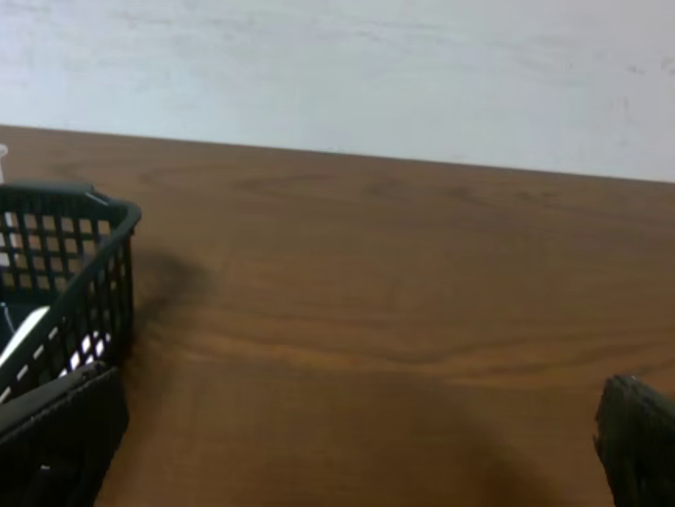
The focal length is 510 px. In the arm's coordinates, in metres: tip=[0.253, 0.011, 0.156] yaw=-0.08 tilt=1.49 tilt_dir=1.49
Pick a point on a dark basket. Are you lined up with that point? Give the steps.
Dark basket: at (13, 248)
Going straight down, the gripper lands: below the image
Gap right in the image ≈ -0.226 m
Gap up in the image ≈ 0.211 m
Image right, in the arm's axes = (cos(yaw), sin(yaw)) = (cos(-0.08), sin(-0.08)) = (0.997, -0.080)
Image up, in the arm's axes = (-sin(yaw), cos(yaw)) = (0.080, 0.997)
Move = gap right × image right + gap up × image up = -0.226 × (0.997, -0.080) + 0.211 × (0.080, 0.997) = (-0.208, 0.228) m
New position = tip + move = (0.253, 0.011) + (-0.208, 0.228) = (0.045, 0.239) m
Distance to move = √((-0.208)² + 0.228²) = 0.309 m
Lined up (within 0.02 m)? 0.309 ≥ 0.02, so no
